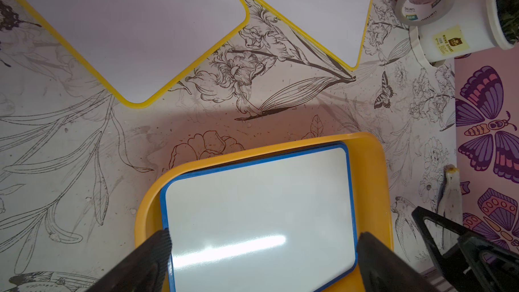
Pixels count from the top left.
How far should the hand move laterally to line up with the blue-framed whiteboard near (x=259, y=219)?
0.7 centimeters to the left

Please tell me the depth of the blue-framed whiteboard as seen from the camera.
26.7 centimeters

